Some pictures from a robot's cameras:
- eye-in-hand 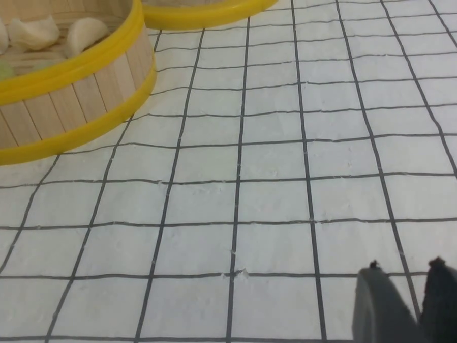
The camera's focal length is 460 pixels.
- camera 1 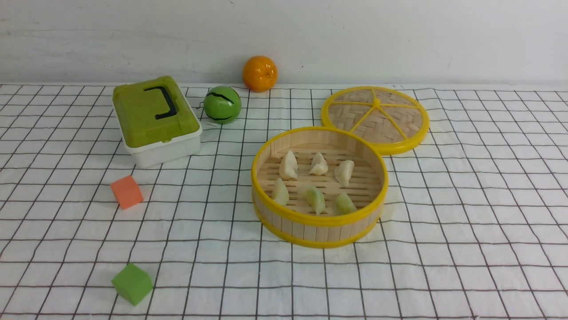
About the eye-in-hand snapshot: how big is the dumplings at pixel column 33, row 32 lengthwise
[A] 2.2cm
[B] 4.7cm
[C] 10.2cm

[B] 4.7cm

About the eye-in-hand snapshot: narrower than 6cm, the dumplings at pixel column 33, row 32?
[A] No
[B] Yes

[B] Yes

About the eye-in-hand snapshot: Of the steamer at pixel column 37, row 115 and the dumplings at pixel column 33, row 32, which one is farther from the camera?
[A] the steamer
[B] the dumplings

[B] the dumplings

